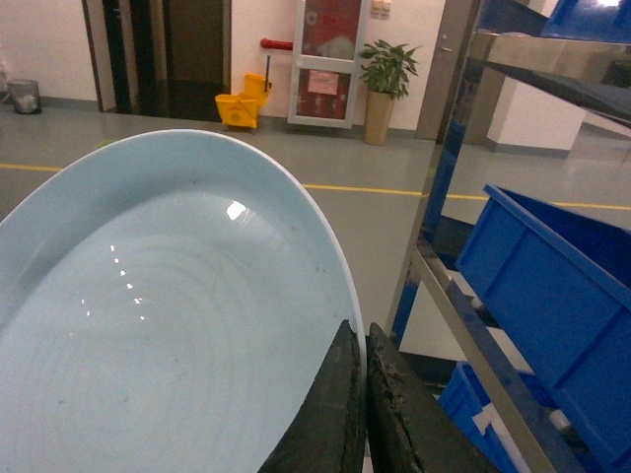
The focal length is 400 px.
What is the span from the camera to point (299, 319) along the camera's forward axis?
0.392 feet

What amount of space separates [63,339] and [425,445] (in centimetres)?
14.1

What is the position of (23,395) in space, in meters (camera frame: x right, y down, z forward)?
(-0.106, 0.054, 0.141)

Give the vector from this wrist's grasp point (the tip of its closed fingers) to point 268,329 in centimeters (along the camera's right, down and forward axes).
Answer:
(-2.5, 0.3, 2.2)

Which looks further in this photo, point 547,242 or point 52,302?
point 547,242

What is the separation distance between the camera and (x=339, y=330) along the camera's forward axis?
0.090 metres

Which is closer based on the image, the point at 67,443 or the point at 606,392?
the point at 67,443

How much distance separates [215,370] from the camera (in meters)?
0.123

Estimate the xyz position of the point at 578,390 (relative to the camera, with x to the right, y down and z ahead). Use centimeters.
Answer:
(31.7, 17.9, 48.3)

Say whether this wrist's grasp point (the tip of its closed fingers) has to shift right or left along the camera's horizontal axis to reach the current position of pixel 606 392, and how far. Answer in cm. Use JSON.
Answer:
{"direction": "right", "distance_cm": 31.9}

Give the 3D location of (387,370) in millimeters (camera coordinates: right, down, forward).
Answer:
(13, 25, 79)

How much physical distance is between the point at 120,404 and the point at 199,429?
31mm

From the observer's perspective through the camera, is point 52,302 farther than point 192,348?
Yes

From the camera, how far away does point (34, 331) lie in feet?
0.503

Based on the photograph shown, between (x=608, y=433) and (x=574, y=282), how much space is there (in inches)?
7.04

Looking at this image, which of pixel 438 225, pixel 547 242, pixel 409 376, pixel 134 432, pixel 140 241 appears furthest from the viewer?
pixel 438 225

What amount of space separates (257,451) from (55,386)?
8.1 cm

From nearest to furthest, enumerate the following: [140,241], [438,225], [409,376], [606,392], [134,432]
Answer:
[409,376]
[134,432]
[140,241]
[606,392]
[438,225]

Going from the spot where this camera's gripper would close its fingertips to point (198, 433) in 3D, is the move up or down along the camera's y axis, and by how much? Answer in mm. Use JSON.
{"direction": "down", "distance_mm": 33}

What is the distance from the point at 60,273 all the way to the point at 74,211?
0.026 meters

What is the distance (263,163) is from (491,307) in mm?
637

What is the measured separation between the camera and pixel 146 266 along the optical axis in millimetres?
148

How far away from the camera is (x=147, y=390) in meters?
0.127

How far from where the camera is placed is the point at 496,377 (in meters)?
0.545

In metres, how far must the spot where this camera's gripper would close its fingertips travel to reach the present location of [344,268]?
0.017

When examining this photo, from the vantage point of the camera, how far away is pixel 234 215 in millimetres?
139

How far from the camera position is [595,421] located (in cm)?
45.6
